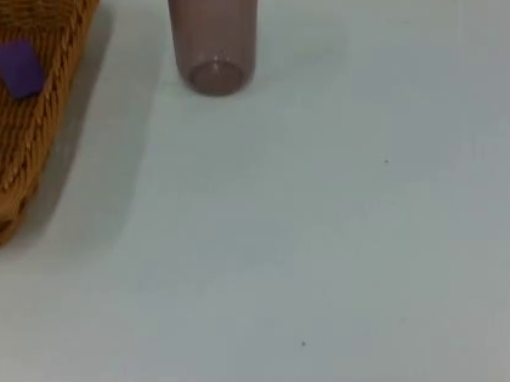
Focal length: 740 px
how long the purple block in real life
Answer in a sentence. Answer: At full length, the purple block measures close to 4.5 centimetres.
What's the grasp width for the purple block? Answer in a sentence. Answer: Measured across, the purple block comes to 3.1 centimetres.
